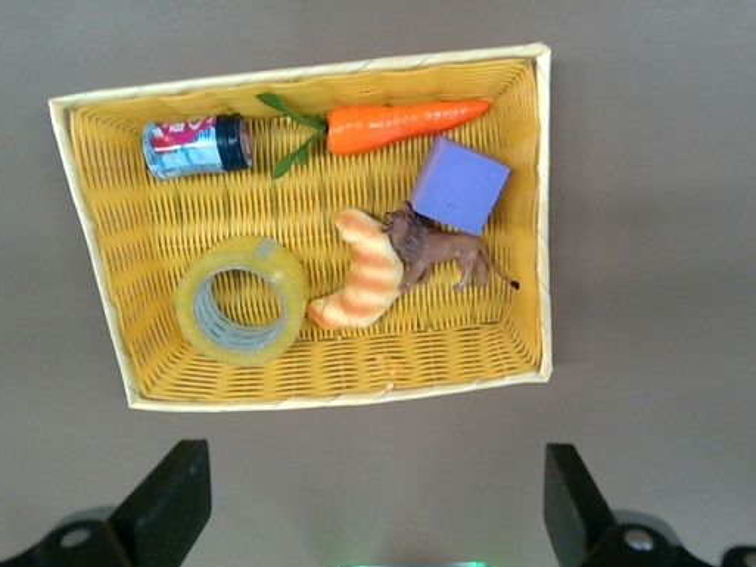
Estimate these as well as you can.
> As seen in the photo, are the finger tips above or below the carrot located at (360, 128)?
below
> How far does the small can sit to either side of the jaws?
left by 15.5cm
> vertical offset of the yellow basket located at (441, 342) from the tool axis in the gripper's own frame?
down by 7.4cm
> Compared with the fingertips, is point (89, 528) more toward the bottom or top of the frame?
bottom
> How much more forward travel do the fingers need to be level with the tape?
about 35.2cm
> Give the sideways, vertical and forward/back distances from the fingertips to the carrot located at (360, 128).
left by 3.7cm, up by 12.4cm, forward by 33.2cm
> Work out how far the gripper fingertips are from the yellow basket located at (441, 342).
about 39.1cm
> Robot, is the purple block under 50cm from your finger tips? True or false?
true
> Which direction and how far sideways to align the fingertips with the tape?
left by 16.1cm
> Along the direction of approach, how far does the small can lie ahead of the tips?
about 31.4cm
